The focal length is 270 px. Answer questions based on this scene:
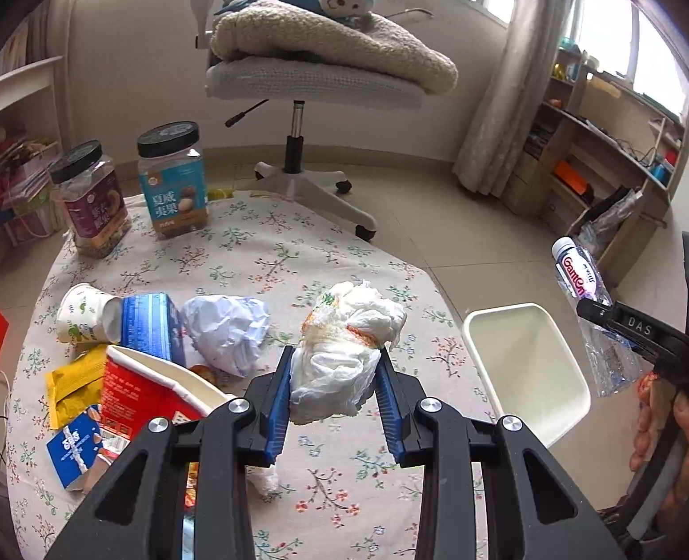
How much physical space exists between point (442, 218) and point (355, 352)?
1.131m

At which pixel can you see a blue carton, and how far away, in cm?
(150,326), 21.9 cm

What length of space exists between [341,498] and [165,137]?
0.456m

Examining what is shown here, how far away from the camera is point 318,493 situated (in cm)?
18.2

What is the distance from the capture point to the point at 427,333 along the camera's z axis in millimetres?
326

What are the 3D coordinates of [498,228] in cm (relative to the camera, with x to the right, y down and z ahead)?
(76.2, -25.8, 118.7)

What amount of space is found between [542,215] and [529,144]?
550 millimetres

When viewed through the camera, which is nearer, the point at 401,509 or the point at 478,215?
the point at 401,509

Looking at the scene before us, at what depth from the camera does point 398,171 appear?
1379 mm

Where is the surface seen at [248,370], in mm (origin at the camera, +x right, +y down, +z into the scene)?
(-92, 86, 242)

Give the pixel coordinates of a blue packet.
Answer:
[74, 446]

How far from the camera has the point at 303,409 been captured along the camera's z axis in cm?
9.6

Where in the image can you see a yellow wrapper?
(72, 393)

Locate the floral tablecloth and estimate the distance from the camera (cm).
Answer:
[270,255], 36.7 cm

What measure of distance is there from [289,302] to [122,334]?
19.8 cm

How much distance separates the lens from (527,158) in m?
1.181

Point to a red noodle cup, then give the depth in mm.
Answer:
(154, 393), 154 mm

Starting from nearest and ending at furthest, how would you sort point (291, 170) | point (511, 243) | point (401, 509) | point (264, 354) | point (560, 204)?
point (401, 509)
point (264, 354)
point (291, 170)
point (511, 243)
point (560, 204)

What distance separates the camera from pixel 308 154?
1.235 metres

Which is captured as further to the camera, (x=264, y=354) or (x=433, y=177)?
(x=433, y=177)

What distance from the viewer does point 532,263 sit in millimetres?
1042

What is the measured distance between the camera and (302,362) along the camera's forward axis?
104 millimetres

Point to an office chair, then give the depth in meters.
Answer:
[305,82], 0.372 meters
